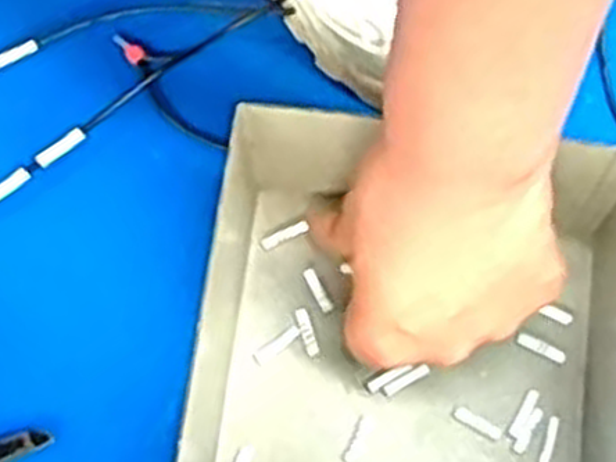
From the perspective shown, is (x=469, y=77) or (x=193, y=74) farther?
(x=193, y=74)

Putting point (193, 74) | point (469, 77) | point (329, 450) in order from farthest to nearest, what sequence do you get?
1. point (193, 74)
2. point (329, 450)
3. point (469, 77)

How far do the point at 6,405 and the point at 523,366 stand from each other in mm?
217

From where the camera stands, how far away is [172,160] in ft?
1.590

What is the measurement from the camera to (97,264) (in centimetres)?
47.6

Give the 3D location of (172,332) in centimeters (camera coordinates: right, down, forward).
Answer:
(-5.8, 4.3, 46.5)

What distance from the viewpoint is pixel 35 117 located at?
491mm

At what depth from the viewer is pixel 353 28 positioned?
45.6 cm

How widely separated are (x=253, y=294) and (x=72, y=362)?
8.1cm

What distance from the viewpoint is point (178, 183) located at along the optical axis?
1.581 ft

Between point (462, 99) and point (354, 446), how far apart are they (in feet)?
0.622

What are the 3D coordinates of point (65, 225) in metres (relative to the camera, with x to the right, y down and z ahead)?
(-0.106, -0.002, 0.483)

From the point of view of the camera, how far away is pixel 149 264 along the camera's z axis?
1.558ft

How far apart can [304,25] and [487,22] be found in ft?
0.720

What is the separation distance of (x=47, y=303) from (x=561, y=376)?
221 mm

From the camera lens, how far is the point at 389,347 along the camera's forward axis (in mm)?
389

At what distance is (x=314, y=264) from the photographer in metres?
0.470

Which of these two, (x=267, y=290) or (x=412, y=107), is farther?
(x=267, y=290)

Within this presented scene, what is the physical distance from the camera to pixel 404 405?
0.449 metres

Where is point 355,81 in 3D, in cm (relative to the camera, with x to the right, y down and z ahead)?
(2.1, -6.6, 47.9)

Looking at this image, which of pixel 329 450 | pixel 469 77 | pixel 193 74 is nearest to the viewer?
pixel 469 77

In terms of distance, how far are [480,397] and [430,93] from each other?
180mm
